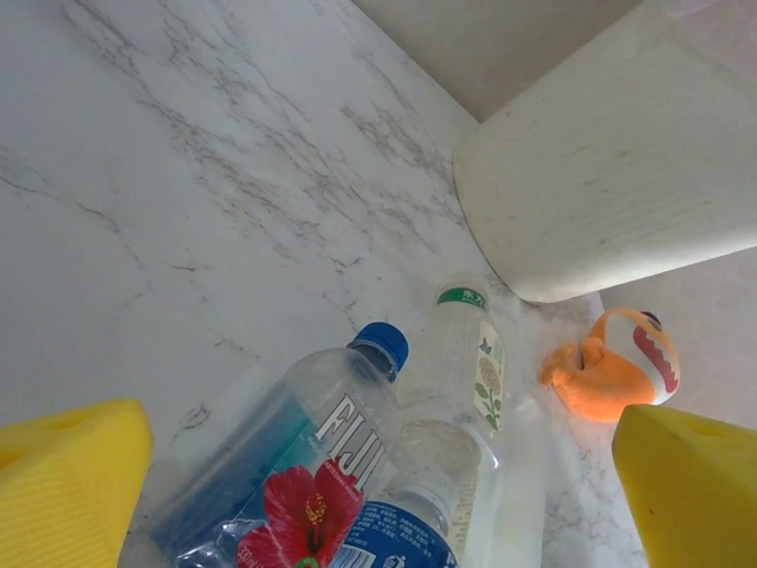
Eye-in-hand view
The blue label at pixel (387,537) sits 0.186 m from the camera.
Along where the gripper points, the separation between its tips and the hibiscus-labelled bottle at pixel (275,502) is 0.030 m.
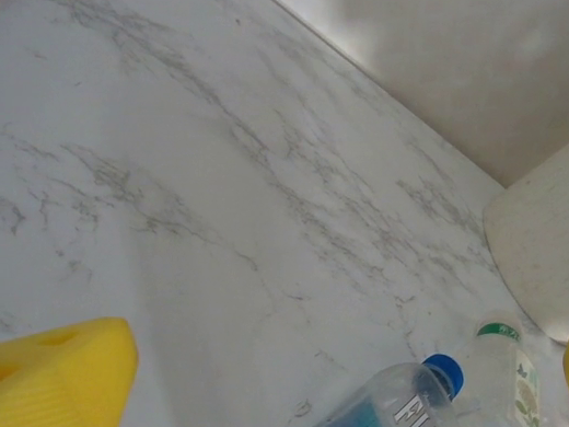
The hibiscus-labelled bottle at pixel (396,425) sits 0.222 m from the camera.
